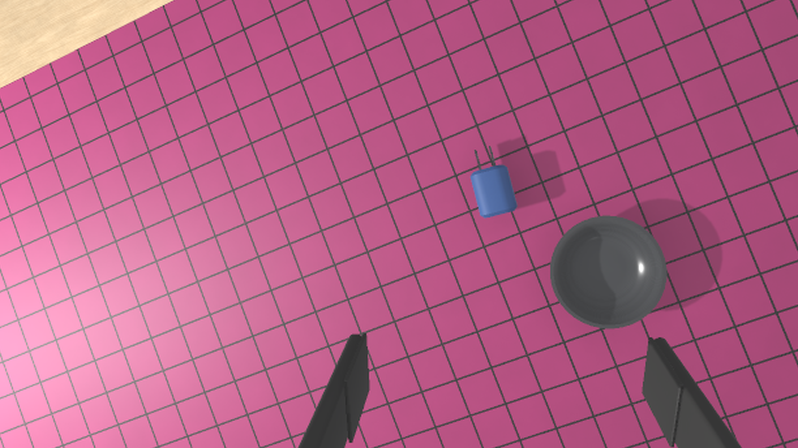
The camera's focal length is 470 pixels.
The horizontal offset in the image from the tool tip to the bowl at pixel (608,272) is 10.5 cm to the right.
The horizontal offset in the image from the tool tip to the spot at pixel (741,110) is 21.0 cm to the right.
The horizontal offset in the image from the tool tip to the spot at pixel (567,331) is 7.3 cm to the right.
